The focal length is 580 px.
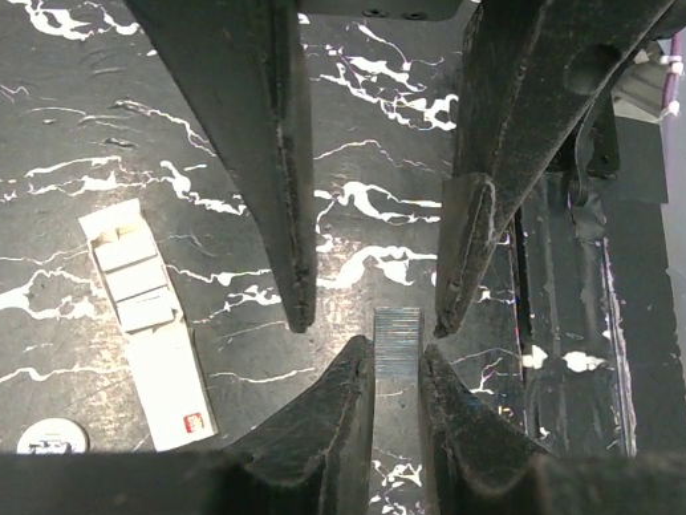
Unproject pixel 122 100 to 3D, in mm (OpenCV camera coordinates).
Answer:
(-117, -84, 325)

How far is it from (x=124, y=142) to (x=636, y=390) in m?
0.347

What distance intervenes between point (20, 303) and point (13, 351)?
0.075 feet

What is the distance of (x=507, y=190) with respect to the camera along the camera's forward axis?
110 millimetres

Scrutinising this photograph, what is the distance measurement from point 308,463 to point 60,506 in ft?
0.135

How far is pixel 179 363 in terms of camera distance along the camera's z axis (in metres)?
0.280

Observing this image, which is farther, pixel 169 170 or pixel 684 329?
pixel 684 329

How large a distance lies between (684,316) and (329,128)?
280 mm

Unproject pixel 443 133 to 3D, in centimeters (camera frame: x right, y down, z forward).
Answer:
(6.6, -8.0, 37.0)

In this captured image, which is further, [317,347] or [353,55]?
[353,55]

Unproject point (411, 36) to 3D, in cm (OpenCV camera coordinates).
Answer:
(4.6, -14.6, 38.1)

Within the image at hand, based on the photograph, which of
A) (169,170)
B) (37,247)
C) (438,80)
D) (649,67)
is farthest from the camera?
(649,67)

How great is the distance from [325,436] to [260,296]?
0.237 m

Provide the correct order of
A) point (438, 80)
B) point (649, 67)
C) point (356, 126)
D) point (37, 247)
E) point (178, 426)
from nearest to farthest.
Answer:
point (178, 426) < point (37, 247) < point (356, 126) < point (438, 80) < point (649, 67)

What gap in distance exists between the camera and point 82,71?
323 mm

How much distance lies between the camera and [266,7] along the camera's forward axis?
0.277ft

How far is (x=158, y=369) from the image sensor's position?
278 millimetres

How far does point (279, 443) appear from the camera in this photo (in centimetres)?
8.0

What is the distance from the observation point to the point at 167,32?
86mm

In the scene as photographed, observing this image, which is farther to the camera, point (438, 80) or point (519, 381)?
point (438, 80)

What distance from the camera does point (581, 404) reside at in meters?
0.351

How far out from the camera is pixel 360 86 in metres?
0.363

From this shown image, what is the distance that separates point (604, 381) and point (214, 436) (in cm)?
24.5
